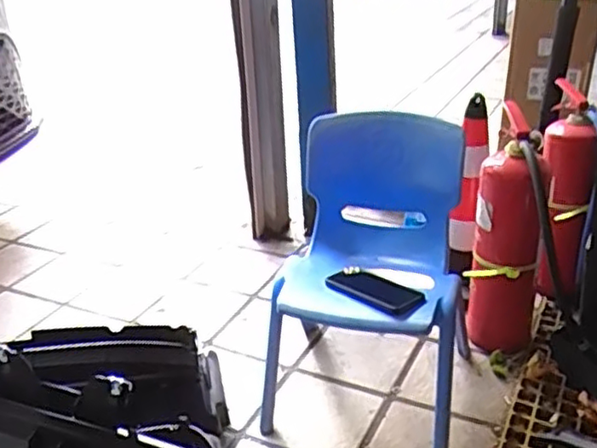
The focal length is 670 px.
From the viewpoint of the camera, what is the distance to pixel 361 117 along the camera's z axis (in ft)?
3.994

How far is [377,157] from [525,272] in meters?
0.389

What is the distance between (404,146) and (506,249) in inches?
12.97

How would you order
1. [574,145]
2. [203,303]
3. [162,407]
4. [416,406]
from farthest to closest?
1. [203,303]
2. [574,145]
3. [416,406]
4. [162,407]

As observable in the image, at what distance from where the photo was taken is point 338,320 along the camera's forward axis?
1.095 m

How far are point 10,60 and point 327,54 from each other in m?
0.969

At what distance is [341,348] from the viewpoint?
1471mm

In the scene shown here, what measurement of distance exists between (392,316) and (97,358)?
502 mm

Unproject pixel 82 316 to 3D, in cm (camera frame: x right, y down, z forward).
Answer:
(-53.6, 22.9, 164.8)

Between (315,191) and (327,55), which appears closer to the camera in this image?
(315,191)

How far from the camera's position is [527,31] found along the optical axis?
83.63 inches

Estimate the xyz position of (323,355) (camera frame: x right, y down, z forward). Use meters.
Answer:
(0.053, 0.284, 1.454)

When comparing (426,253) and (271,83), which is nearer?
(426,253)

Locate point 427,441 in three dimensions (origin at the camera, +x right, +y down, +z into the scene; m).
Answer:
(0.230, 0.389, 1.208)

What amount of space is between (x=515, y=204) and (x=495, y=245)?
3.84 inches

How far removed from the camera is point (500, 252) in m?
1.367

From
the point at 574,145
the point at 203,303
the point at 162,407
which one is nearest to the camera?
the point at 162,407

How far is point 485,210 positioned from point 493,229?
0.142ft

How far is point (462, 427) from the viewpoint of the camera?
4.060 feet

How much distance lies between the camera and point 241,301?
1700 millimetres

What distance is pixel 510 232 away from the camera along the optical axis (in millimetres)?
1340

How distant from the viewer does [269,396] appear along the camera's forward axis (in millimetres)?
1252
